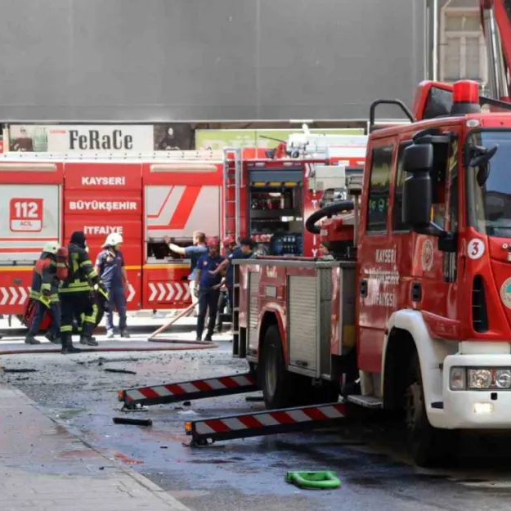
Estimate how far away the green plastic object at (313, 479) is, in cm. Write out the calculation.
Endpoints: (285, 480), (340, 480)
Real size ≈ 35.0 cm
Size in pixels = 340 - 285 = 55 px
Focal length ≈ 1450 px
Depth = focal length · real size / size in pixels = 1450 · 35.0 / 55 = 922.7 cm
